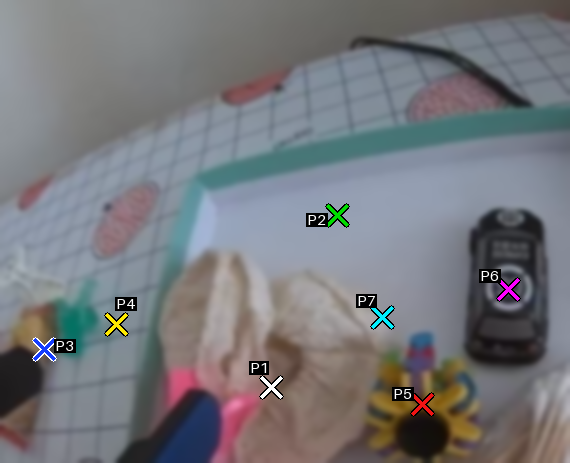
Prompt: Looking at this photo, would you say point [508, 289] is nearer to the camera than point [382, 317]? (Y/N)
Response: Y

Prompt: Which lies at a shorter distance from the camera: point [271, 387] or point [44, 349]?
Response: Point [271, 387] is in front.

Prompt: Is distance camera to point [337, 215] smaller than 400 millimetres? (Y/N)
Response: Y

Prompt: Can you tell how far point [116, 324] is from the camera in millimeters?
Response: Somewhere near 261 millimetres.

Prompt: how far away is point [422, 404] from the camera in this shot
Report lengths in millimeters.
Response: Approximately 131 millimetres.

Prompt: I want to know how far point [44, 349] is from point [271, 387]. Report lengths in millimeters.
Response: approx 197 millimetres

